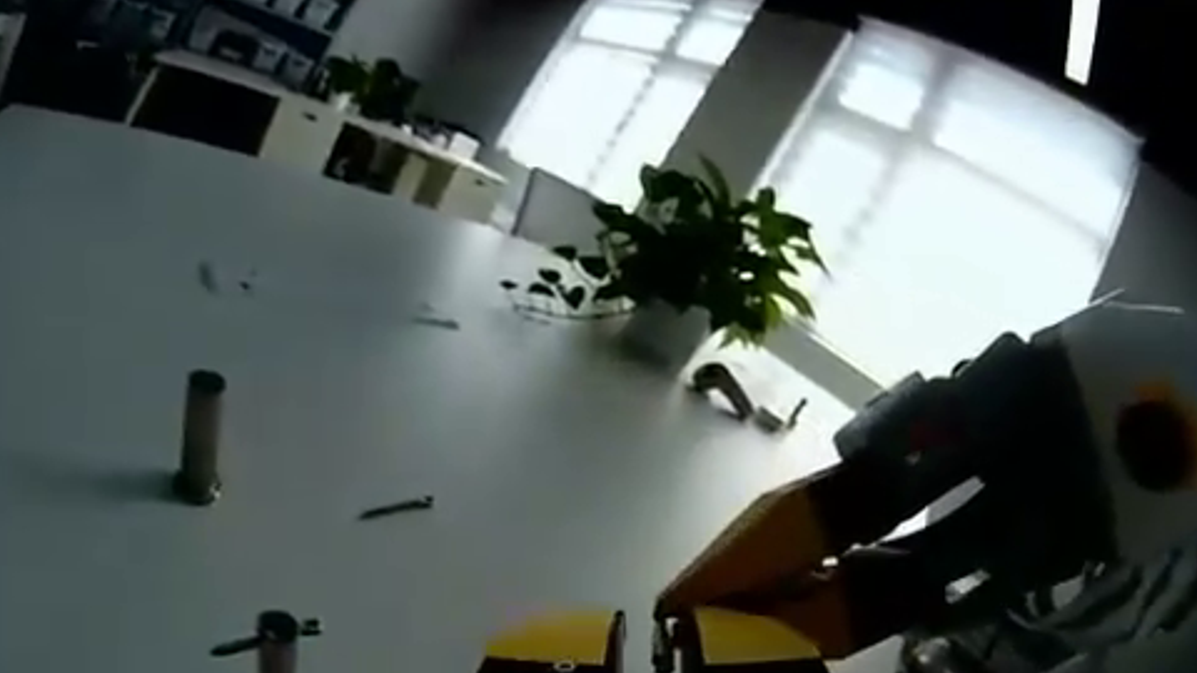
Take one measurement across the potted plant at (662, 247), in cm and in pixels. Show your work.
Actual size ≈ 39.8 cm
Endpoints: (594, 211), (784, 312)
Size in pixels = √((784 - 594)² + (312 - 211)²) = 215 px
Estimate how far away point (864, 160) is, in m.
2.367
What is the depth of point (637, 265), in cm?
84.7
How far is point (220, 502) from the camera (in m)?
0.194
